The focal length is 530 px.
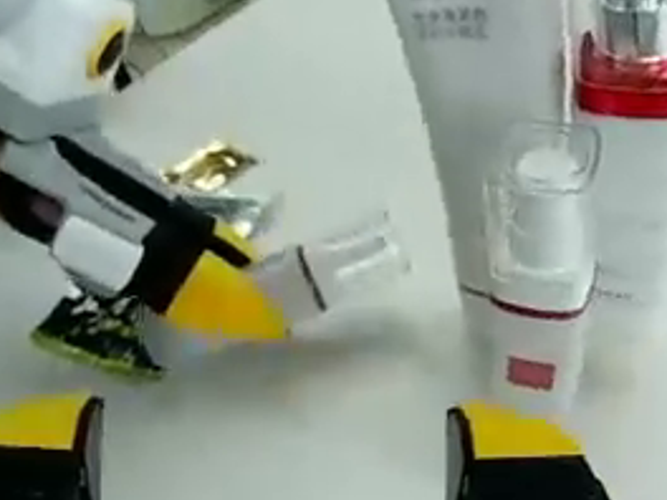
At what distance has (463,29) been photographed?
14.2cm

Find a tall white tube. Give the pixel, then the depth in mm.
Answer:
(476, 71), 148 mm

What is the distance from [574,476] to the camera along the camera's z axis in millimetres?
82

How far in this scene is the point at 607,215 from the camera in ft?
0.489

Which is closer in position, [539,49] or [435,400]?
[539,49]

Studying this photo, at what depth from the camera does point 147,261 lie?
0.192 m

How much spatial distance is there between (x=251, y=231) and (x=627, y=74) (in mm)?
256

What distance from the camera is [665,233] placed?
0.145 m

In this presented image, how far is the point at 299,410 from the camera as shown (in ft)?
0.758

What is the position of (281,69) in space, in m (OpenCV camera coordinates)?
(-0.053, -0.191, 0.543)

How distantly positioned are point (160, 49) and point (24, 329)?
12.484ft

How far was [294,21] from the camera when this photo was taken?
0.666m

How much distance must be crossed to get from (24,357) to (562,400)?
0.990 ft

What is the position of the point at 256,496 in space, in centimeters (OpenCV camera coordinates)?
(-2.8, 10.2, 20.2)

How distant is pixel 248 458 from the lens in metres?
0.217

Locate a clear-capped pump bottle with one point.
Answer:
[534,284]

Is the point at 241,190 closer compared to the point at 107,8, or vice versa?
the point at 107,8

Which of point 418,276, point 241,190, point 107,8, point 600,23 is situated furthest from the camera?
point 241,190

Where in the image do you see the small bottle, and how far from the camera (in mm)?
(329, 268), 224 mm

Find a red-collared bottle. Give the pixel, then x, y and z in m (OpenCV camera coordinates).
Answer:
(630, 122), at (0.081, -0.030, 0.125)

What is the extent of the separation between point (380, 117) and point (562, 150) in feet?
0.979
